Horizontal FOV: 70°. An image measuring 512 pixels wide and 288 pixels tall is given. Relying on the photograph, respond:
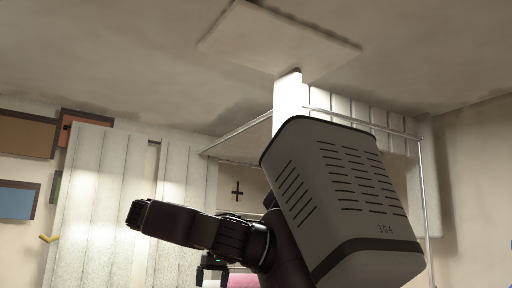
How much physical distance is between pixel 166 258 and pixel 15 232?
156.3cm

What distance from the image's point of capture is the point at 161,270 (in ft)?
13.85

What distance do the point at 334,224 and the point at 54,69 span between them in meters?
3.36

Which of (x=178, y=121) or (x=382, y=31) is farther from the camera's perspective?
(x=178, y=121)

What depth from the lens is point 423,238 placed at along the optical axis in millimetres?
3655

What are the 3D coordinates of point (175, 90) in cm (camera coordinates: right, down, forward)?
(-81.1, -53.9, 371.2)

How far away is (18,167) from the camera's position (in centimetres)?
387.6

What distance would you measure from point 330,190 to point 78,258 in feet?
12.27

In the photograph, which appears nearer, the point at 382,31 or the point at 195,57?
the point at 382,31

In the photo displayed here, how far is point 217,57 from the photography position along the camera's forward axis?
3.05m

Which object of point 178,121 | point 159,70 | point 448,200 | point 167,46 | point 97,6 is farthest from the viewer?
point 178,121

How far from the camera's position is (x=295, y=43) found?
271.3cm

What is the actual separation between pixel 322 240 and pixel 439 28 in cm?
229.2

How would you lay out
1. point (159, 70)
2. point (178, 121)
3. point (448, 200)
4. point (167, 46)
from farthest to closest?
point (178, 121) > point (448, 200) > point (159, 70) > point (167, 46)

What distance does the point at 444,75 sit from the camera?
3207mm

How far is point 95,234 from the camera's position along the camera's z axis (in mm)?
3953

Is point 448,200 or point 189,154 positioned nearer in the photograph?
point 448,200

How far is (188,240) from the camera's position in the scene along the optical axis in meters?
1.00

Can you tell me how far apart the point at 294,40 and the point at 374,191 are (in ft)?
6.39

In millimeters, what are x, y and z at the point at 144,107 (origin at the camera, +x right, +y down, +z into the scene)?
(-1268, -415, 4190)

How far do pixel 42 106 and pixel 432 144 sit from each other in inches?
166.47

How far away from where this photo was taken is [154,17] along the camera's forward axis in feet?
8.38

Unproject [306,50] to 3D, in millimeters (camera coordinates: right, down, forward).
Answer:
(384, -711, 2801)
